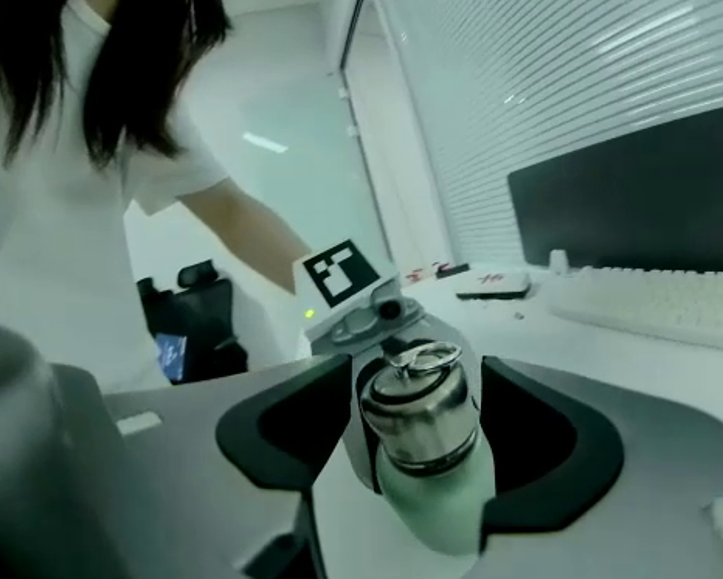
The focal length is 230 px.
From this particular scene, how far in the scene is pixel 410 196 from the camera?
1840 millimetres

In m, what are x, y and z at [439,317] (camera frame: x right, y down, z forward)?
(0.154, 0.059, 0.454)

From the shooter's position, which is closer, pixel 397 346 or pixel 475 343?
pixel 397 346

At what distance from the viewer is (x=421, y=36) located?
49.0 cm

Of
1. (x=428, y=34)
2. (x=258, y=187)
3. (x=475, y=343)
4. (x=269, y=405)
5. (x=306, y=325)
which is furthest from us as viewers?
(x=258, y=187)

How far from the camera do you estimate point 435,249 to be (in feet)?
6.37

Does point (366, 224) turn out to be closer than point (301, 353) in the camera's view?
No

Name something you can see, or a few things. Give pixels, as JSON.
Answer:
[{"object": "steel lid", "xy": [418, 412]}]

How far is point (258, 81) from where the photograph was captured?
1378mm

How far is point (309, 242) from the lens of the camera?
167.9 cm

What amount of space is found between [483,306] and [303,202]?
1.51 meters

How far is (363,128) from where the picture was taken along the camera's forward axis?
1527 millimetres

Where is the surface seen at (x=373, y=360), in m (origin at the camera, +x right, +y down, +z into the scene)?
(0.008, 0.056, 0.185)

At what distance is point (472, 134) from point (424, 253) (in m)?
1.45

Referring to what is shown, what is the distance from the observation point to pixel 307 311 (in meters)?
0.18

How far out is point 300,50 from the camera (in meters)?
1.34

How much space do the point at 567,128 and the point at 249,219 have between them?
57.5cm

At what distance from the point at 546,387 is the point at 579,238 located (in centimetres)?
45.3
